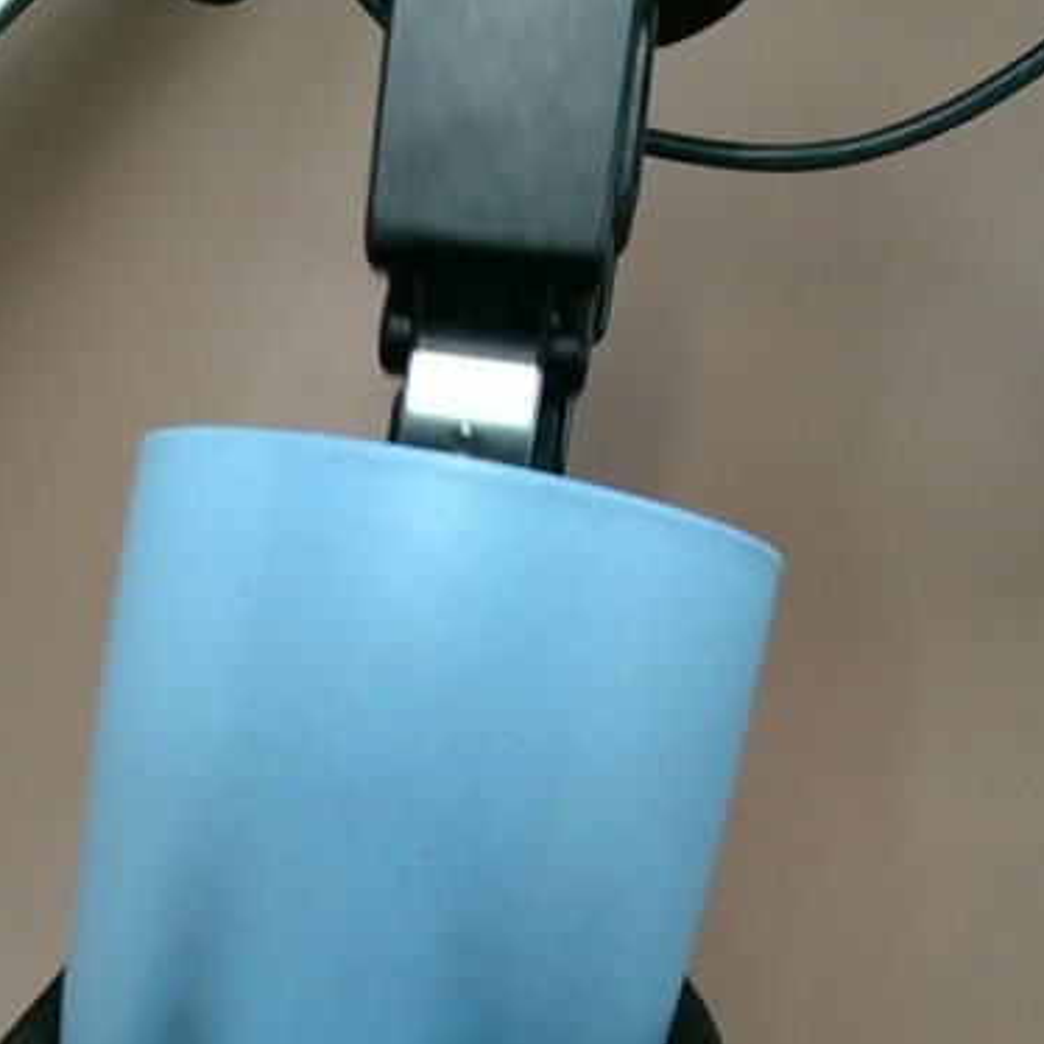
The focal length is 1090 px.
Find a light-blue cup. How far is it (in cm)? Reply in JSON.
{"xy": [425, 699], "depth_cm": 9.9}
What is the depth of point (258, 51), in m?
0.816
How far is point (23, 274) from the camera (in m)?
0.664
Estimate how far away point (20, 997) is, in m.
0.472
